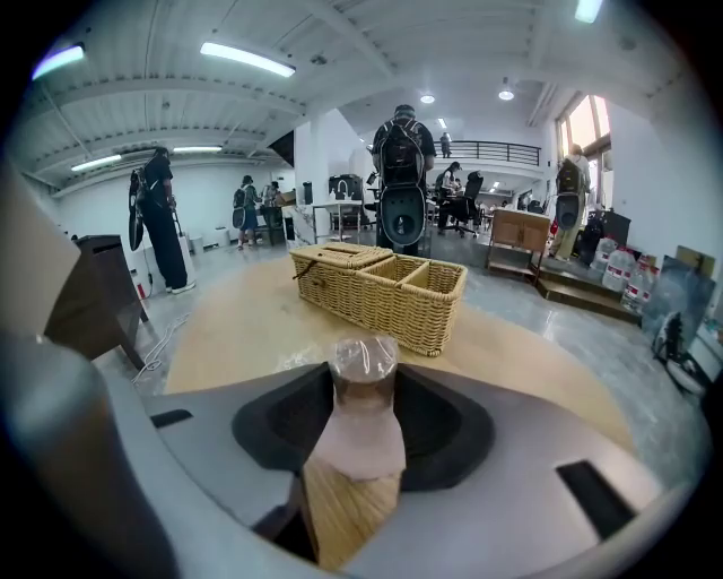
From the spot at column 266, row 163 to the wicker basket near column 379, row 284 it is 7.1 meters.
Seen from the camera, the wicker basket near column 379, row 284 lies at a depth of 0.2 meters.
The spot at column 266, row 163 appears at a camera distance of 4.8 meters.
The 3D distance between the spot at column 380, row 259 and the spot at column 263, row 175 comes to 6.8 meters.
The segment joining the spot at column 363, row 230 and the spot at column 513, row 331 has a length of 3.2 meters.
